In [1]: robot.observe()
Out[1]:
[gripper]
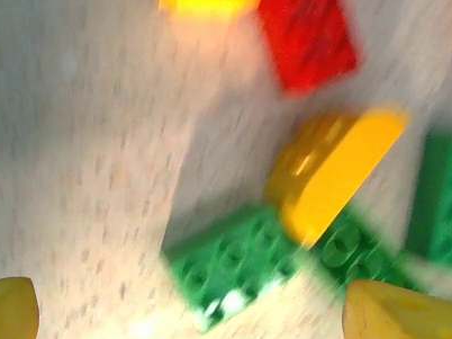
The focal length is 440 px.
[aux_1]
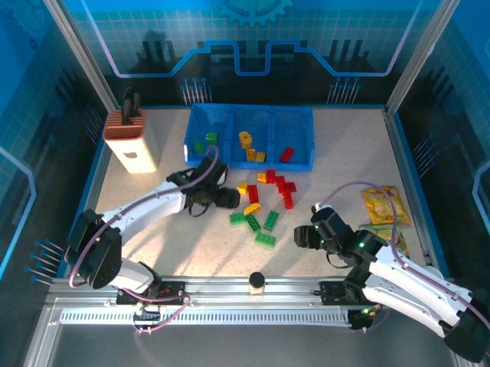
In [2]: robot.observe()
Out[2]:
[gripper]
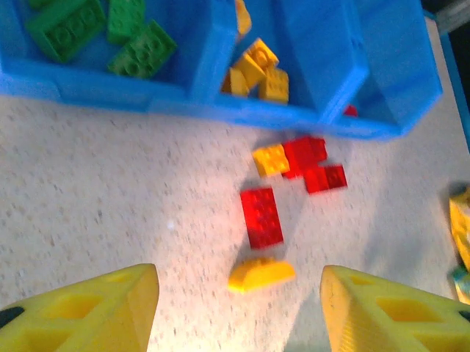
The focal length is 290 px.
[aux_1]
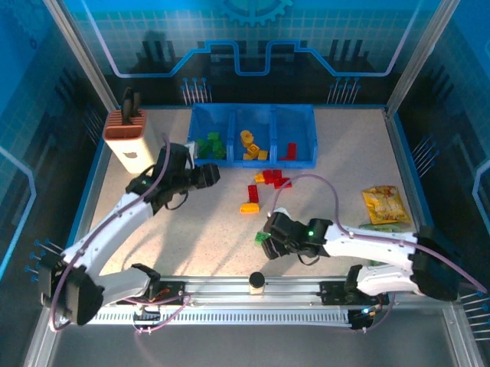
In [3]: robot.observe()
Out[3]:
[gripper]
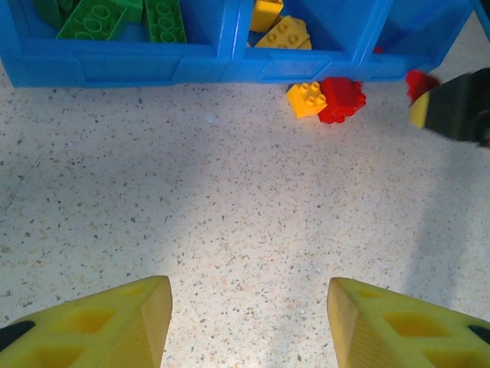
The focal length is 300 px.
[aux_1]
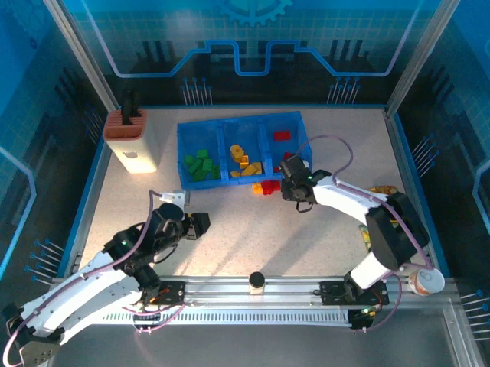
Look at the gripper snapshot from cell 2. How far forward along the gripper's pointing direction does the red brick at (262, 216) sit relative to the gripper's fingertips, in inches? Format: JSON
{"result_in": 7.1}
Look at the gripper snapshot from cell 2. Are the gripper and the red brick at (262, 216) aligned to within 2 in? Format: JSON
{"result": false}
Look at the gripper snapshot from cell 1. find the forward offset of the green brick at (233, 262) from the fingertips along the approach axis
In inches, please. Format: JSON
{"result_in": 2.6}
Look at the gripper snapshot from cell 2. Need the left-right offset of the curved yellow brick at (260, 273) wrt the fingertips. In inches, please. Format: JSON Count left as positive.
{"left_in": -0.8}
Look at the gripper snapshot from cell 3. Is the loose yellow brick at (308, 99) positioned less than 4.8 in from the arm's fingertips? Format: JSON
{"result": false}
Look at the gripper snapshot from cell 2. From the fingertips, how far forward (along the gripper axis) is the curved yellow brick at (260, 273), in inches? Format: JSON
{"result_in": 5.3}
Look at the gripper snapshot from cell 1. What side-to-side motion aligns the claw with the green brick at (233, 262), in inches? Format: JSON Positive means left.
{"left_in": -0.7}
